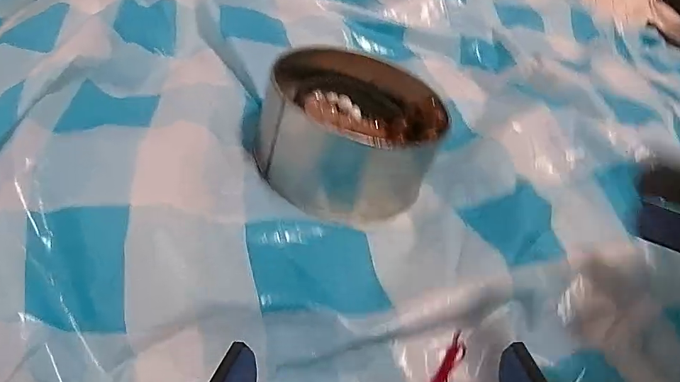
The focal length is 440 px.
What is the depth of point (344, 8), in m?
0.35
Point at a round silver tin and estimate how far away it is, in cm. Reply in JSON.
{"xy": [357, 139], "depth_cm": 18.8}
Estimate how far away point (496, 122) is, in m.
0.29
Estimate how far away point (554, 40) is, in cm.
45.2
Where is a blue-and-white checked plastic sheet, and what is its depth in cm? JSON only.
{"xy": [81, 259], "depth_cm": 15.6}
